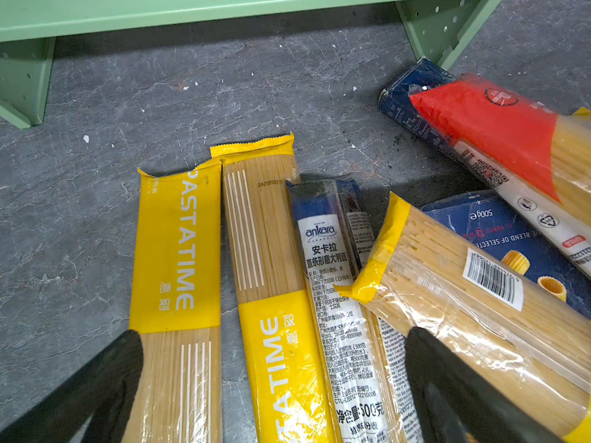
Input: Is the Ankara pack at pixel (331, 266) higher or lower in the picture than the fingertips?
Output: higher
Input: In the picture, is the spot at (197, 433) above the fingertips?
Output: no
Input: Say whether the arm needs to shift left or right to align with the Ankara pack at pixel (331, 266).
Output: right
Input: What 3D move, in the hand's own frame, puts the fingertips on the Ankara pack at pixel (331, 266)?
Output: 49 mm to the right / 66 mm down / 119 mm forward
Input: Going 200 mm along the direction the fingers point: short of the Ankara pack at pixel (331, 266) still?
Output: no
